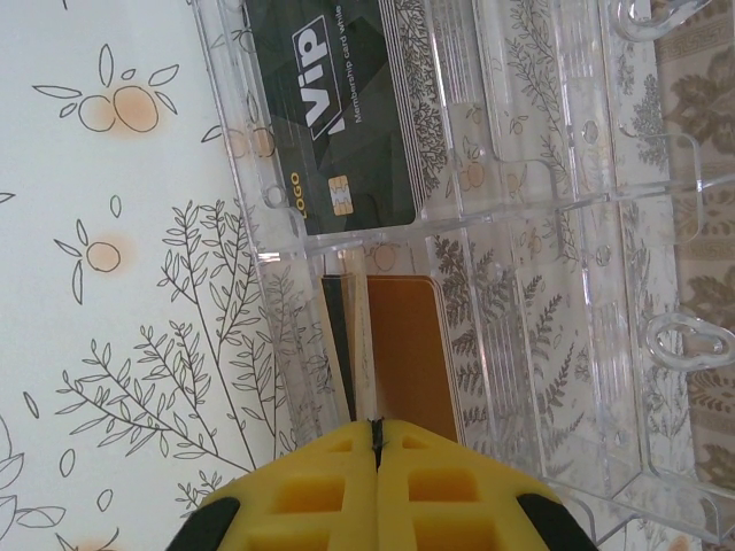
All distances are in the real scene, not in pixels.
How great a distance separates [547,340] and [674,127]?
8.03 inches

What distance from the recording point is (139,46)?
0.13 meters

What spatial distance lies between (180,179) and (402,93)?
7.1 cm

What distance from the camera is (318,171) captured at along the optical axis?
0.14m

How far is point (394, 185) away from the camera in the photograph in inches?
4.56

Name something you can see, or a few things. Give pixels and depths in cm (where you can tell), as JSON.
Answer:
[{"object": "thin credit card", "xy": [354, 333]}, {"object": "black VIP card", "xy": [334, 115], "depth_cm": 12.3}, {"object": "orange-brown card", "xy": [412, 346]}, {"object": "clear plastic box", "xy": [551, 230]}]

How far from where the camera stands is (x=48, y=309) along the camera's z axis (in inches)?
4.65

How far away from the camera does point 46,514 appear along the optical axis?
12.0 cm

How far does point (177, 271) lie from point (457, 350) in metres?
0.12

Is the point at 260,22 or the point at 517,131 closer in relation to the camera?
the point at 260,22

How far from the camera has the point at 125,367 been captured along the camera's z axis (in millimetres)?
129

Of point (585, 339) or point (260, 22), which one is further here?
point (585, 339)

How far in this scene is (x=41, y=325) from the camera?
118mm

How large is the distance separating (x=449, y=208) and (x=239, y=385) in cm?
10.9

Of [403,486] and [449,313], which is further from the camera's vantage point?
[449,313]

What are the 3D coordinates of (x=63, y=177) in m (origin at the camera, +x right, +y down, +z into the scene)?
(-0.082, -0.026, 0.118)

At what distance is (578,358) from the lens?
24.6cm

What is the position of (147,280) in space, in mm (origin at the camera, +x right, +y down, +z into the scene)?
(-65, 2, 131)
